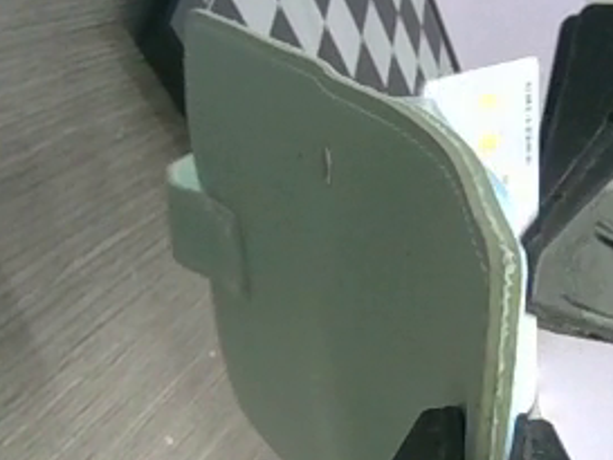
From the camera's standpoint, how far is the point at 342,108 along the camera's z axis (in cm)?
15.8

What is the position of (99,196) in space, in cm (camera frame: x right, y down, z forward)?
(-6.3, -1.0, 32.6)

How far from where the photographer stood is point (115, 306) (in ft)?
1.053

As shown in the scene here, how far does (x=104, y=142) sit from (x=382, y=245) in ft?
0.647

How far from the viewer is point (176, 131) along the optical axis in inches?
14.78

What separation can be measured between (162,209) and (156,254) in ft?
0.059

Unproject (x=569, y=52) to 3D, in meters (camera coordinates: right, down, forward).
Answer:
(0.079, -0.054, 0.288)

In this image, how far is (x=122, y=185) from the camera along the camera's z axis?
0.337 m

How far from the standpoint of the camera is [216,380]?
36.7 cm

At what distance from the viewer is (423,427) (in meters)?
0.129

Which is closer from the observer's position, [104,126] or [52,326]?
[52,326]

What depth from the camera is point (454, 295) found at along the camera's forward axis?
0.131 meters

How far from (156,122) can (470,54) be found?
0.467m

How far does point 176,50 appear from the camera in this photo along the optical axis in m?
0.352

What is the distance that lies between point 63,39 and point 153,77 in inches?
1.87

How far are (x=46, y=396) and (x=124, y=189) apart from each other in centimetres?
8.1

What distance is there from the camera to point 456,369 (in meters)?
0.131

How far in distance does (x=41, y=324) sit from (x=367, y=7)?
0.310m

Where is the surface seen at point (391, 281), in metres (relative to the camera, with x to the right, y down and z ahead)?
(0.014, 0.008, 0.152)
